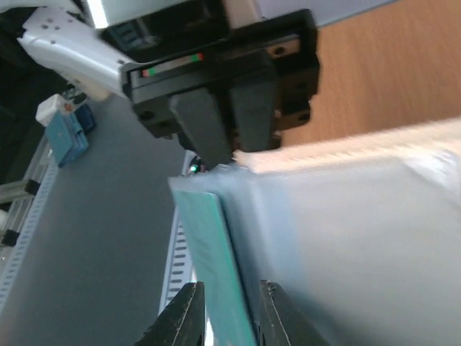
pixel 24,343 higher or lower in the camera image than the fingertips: lower
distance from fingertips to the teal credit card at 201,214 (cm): 3.6
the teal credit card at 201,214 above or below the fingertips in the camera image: above
